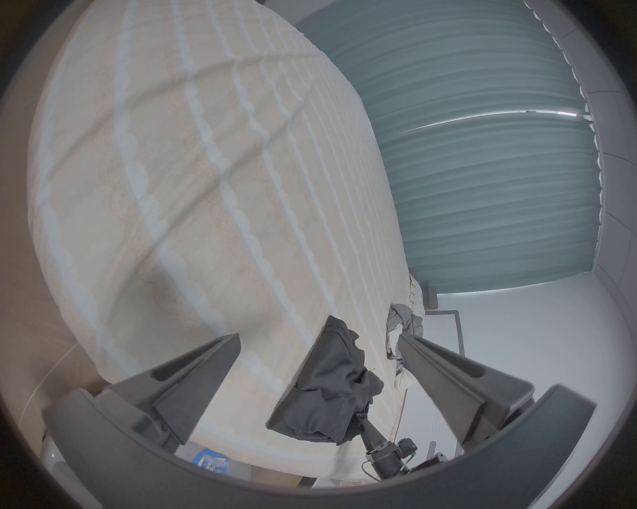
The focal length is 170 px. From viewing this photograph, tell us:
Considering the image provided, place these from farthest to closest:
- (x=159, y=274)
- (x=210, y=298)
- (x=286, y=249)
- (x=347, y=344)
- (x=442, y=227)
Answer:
(x=442, y=227) > (x=347, y=344) > (x=286, y=249) > (x=210, y=298) > (x=159, y=274)

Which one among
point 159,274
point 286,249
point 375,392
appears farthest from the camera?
point 375,392

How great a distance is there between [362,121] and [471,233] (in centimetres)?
137.1

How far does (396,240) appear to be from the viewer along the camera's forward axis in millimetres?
1039

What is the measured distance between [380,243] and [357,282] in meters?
0.29

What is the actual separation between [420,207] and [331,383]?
1.62 m

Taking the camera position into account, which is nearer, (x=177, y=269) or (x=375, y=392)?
(x=177, y=269)

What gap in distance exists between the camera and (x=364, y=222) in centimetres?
48.1

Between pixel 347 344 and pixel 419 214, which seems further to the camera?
pixel 419 214

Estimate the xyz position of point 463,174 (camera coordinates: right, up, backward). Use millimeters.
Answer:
(1207, 664, -1080)

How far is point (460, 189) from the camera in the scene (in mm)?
1147

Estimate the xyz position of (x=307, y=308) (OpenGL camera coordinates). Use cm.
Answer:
(-1.5, -7.5, -23.3)

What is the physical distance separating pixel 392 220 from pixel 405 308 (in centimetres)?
57.4

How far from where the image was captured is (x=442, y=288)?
166.0 cm

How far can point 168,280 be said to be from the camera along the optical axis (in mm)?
100

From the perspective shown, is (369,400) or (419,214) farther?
(419,214)

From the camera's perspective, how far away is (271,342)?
0.17 metres

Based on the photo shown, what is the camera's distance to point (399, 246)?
1111 mm

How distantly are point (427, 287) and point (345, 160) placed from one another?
1821 millimetres

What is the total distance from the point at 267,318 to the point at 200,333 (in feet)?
0.24

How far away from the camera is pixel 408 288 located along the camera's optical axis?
1.28m

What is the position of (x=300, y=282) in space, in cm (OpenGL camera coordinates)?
(-2.4, -3.7, -22.8)

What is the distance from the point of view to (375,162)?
829mm
